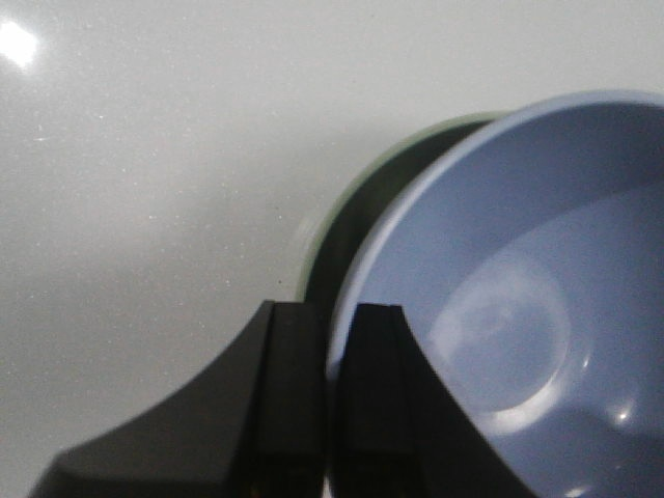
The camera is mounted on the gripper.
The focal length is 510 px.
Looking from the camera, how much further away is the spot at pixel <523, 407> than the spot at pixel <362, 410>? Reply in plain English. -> The offset in depth of the spot at pixel <523, 407> relative to the spot at pixel <362, 410> is 85 mm.
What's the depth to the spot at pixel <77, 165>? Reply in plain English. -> The camera sees the spot at pixel <77, 165> at a depth of 190 mm.
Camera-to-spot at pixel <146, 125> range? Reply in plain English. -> The spot at pixel <146, 125> appears at a camera distance of 194 mm.
